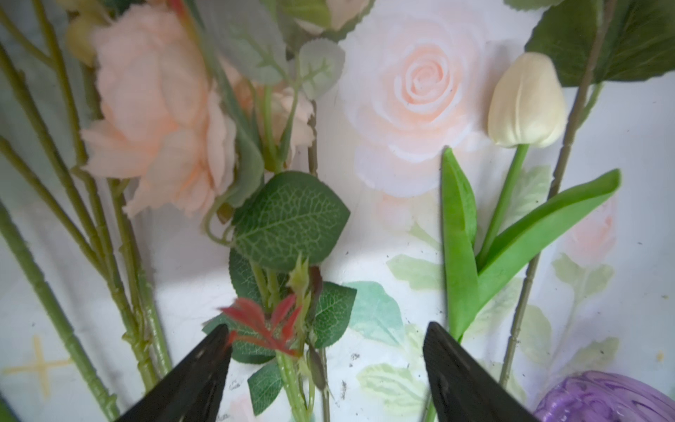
<question>gripper pushed 0.034 m where it points... still short of the bare stem at pixel (587, 80)?</question>
<answer>Yes.</answer>
<question>Left or right of the gripper: the bare stem at pixel (587, 80)?</question>
<answer>Right.</answer>
<question>To grab the green stem at pixel (106, 399), do I steer left or right?</question>
<answer>Left.</answer>
<question>In the robot's wrist image, does the tool tip move up or down to aim at the green stem at pixel (106, 399)?</question>
<answer>Down.</answer>
<question>how much up/down does the arm need to go, in the end effector's frame, to face the bare stem at pixel (587, 80) straight on
No need to be exact.</question>
<answer>Up: 0.09 m.</answer>
